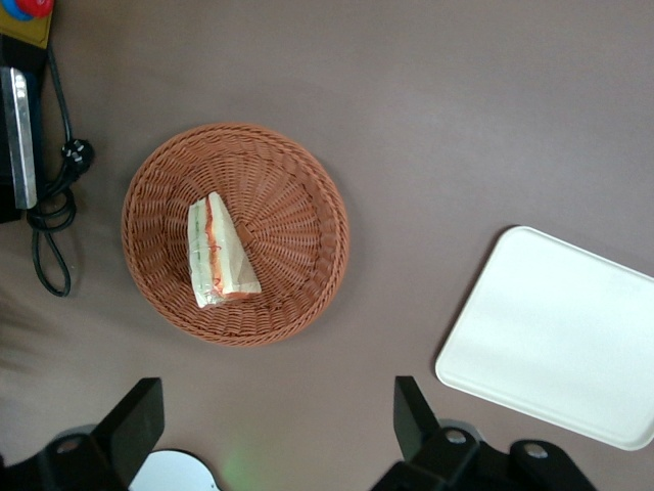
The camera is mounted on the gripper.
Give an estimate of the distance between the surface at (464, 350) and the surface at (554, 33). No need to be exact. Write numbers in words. seventeen inches
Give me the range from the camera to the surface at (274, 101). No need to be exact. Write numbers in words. twenty inches
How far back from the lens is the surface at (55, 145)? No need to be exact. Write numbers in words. twenty-one inches
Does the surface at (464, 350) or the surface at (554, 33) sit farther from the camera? the surface at (464, 350)
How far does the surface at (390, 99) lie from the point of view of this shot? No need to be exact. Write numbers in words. twenty inches
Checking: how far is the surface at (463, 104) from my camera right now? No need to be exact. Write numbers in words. twenty inches
